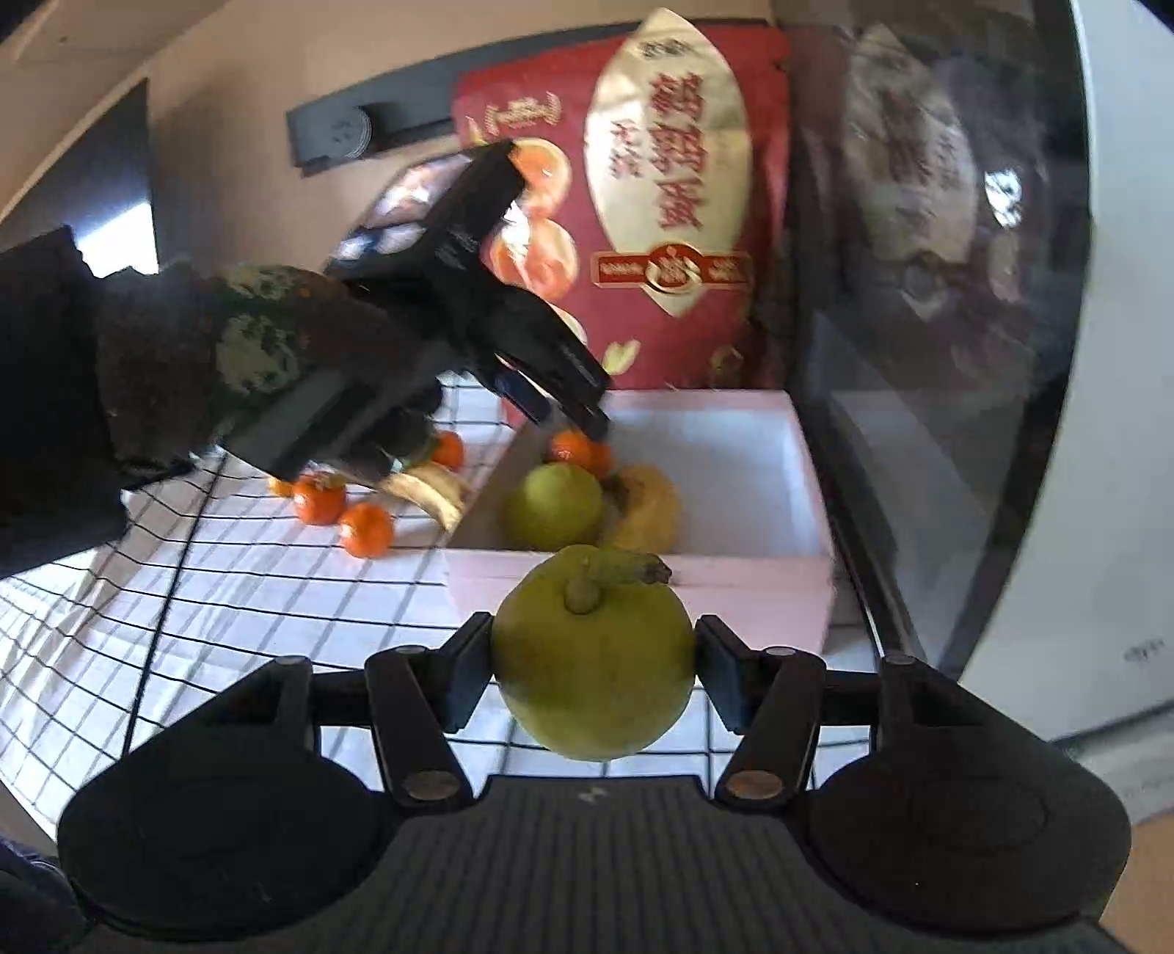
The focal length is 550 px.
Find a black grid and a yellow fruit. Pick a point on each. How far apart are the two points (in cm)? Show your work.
Black grid: at (258, 584), depth ≈ 36.7 cm
Yellow fruit: at (593, 641), depth ≈ 11.0 cm
Difference in the image plane ≈ 26.5 cm
Depth difference = 36.7 - 11.0 = 25.7 cm
Total distance = sqrt(difference in the image plane^2 + depth difference^2) = sqrt(26.5^2 + 25.7^2) = 36.9 cm
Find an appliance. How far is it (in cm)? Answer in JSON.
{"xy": [1004, 555], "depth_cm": 13.1}
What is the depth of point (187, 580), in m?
0.377
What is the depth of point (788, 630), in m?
0.262
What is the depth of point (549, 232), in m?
0.391
